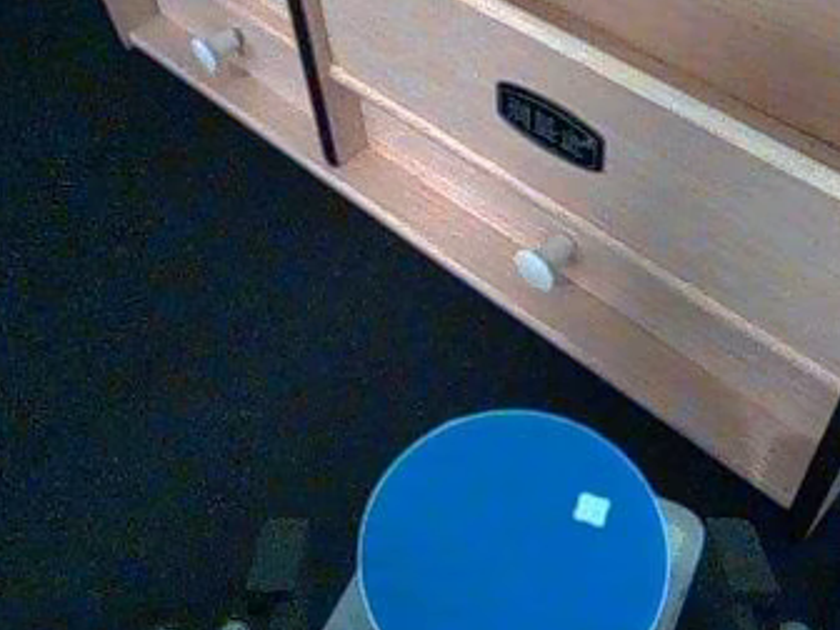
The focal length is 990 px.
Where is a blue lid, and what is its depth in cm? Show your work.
Location: (513, 536)
Endpoints: (358, 561), (668, 561)
Apparent span = 668 - 358 = 310 px
True span: about 5.2 cm
Depth = focal length * true span / apparent span = 990 * 5.2 / 310 = 16.6 cm
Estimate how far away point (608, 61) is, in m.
0.196
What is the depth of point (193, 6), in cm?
32.2
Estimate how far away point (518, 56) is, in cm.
21.0
